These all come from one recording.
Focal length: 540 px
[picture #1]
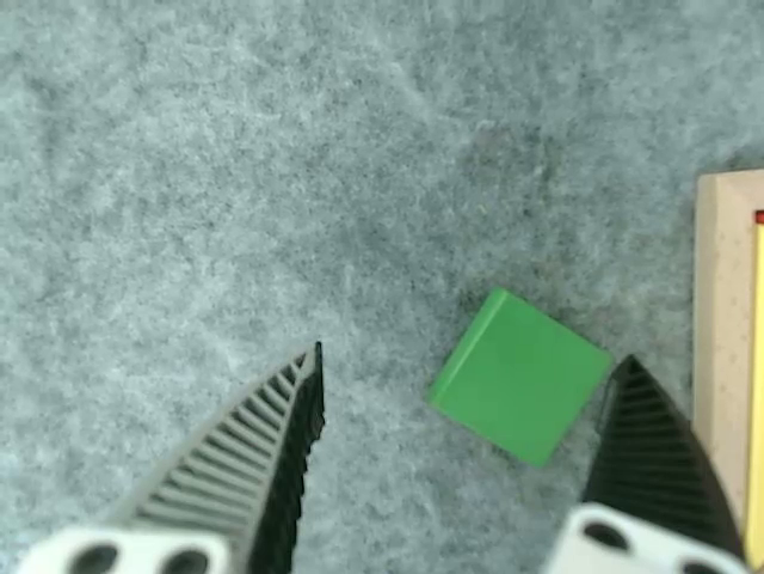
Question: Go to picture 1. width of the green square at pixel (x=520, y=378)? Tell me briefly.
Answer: It measures about 0.034 m.

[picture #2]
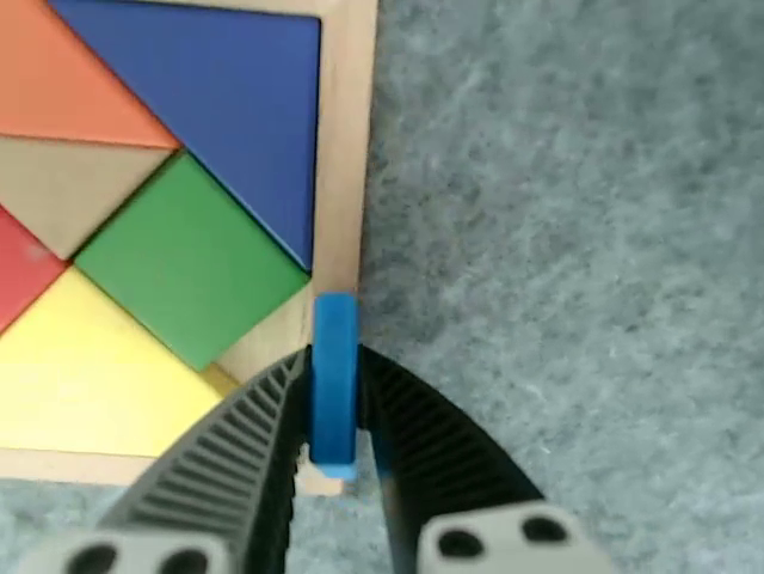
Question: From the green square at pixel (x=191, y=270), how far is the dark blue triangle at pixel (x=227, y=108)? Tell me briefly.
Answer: approx 0.034 m

